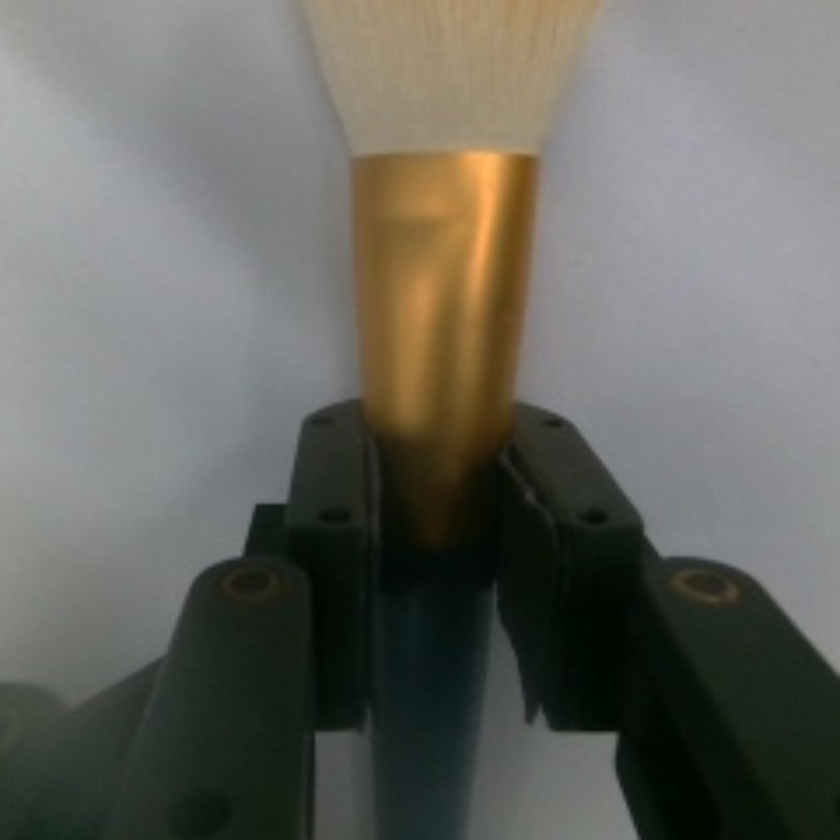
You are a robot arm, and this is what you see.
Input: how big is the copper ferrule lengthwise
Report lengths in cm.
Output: 3.9
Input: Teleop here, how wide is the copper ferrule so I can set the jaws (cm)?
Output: 1.5
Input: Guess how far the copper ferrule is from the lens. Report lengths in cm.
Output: 6.9
